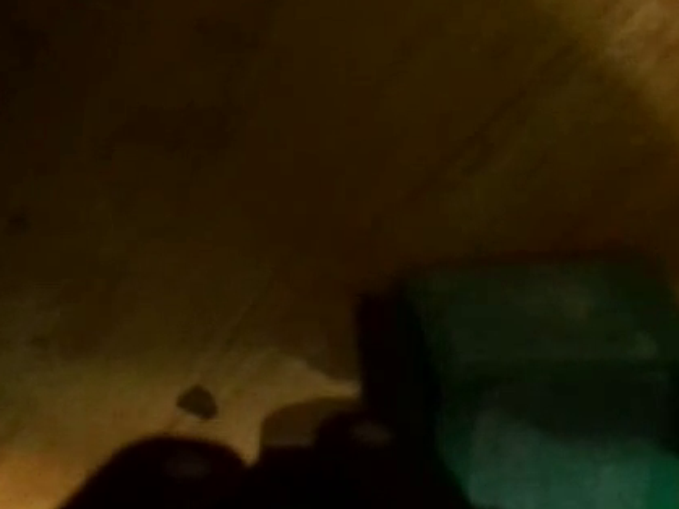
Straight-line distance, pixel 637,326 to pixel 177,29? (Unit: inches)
2.7 in
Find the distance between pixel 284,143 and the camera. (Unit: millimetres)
155 mm
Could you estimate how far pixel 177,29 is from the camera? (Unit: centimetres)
14.6 cm
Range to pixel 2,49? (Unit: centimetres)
14.2 cm
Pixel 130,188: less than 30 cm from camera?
yes
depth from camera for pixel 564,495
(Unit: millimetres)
151 mm
